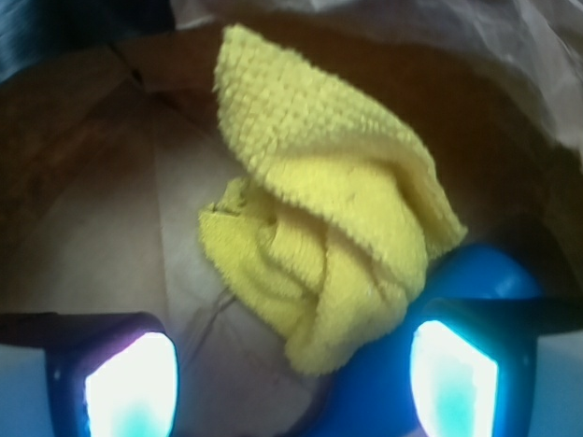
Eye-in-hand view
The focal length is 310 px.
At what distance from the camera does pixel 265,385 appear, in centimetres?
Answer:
12.5 centimetres
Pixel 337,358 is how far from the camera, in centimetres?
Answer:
10.3 centimetres
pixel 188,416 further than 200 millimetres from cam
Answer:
no
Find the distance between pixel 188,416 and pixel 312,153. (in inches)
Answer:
4.6 inches
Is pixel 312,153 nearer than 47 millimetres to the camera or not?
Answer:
no
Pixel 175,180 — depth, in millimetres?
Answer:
137 millimetres
